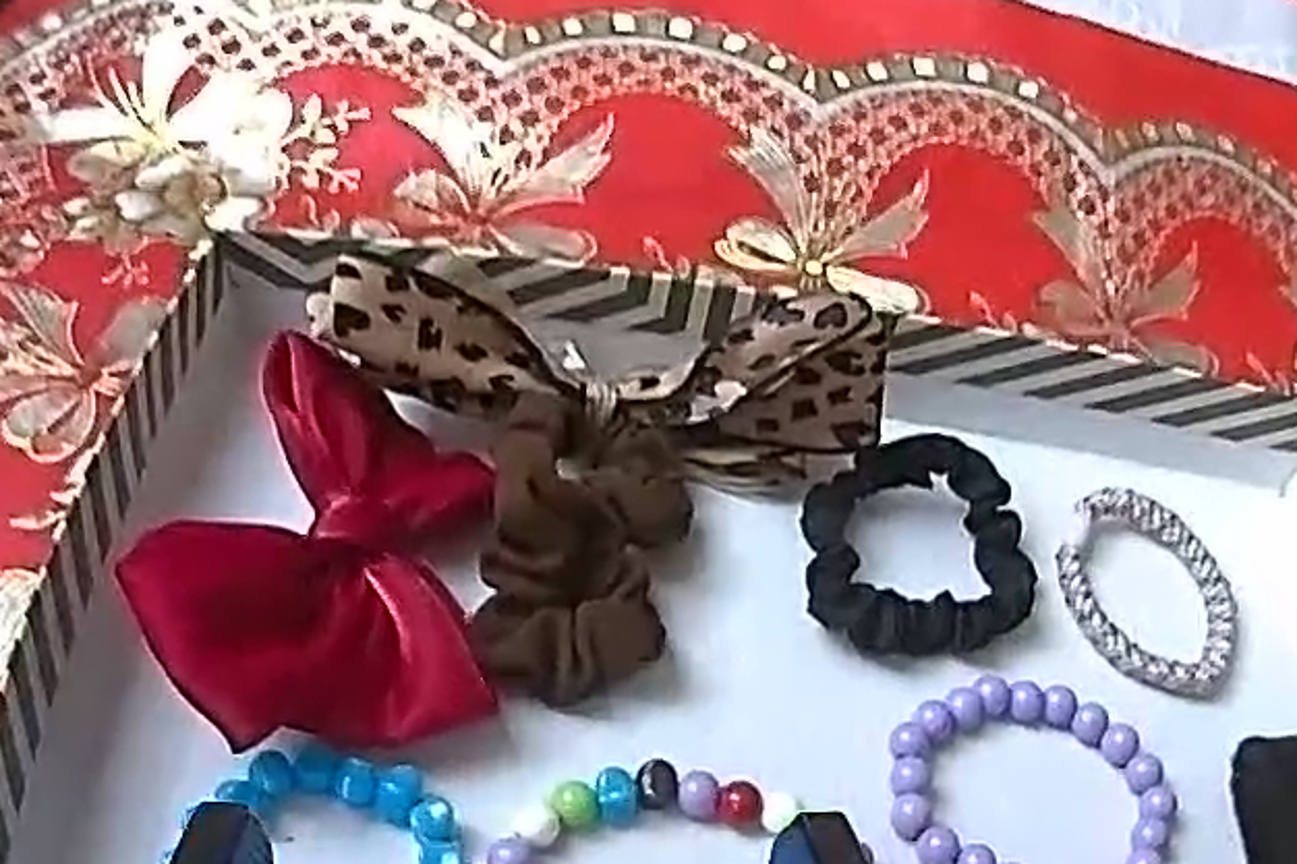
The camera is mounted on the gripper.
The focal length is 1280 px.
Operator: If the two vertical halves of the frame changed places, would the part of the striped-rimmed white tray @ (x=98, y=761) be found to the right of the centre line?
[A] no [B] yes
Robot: B
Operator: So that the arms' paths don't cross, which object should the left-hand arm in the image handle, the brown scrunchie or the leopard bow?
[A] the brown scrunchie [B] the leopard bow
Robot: A
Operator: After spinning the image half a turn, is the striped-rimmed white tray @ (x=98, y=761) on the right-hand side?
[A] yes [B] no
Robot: A
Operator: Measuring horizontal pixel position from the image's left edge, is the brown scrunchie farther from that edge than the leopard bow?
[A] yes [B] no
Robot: B
